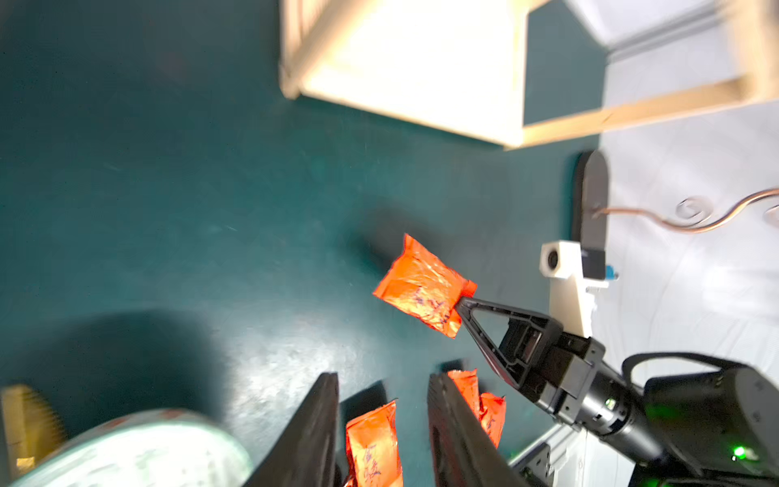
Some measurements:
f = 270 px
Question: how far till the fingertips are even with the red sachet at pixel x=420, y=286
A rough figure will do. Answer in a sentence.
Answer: Along where the gripper points, the separation between its tips and the red sachet at pixel x=420, y=286 is 0.12 m.

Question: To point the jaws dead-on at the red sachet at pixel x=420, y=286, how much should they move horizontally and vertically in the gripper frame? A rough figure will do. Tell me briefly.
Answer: Shift 0.03 m right and 0.05 m down.

